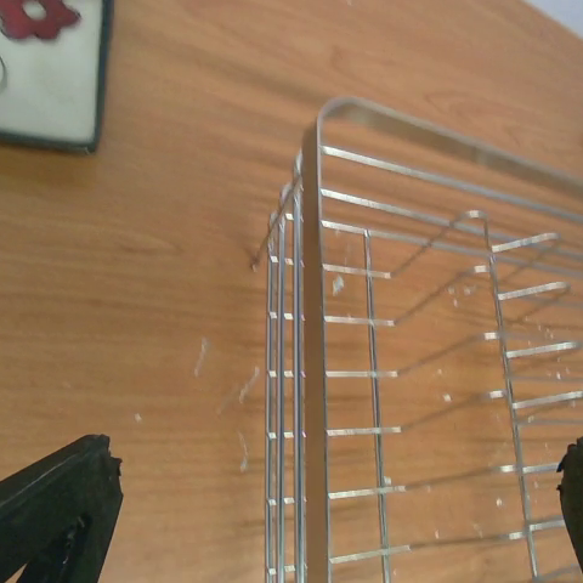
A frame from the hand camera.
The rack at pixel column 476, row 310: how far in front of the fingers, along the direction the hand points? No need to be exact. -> About 25 centimetres.
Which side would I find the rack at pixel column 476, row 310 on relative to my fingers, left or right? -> Right, as far as I can tell.
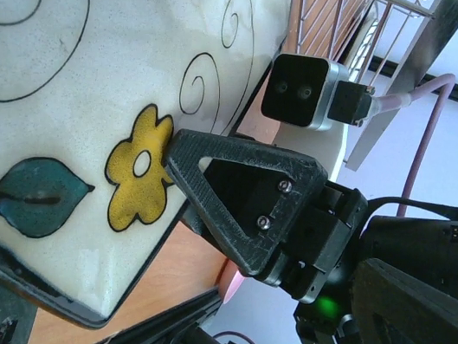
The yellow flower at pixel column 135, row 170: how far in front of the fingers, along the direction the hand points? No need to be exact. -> About 5 centimetres.
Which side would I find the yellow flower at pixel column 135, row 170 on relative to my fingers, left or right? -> Left, as far as I can tell.
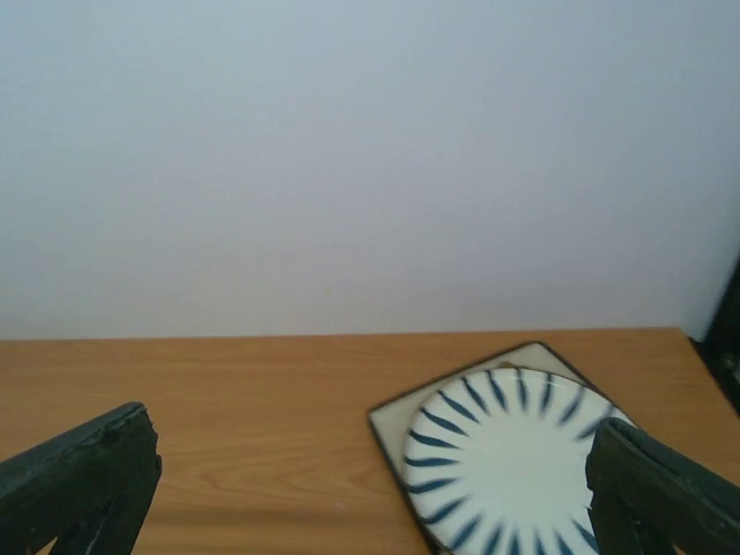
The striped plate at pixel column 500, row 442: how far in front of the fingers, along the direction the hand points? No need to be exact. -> About 22 centimetres.
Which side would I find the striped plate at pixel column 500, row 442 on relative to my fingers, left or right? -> Right, as far as I can tell.
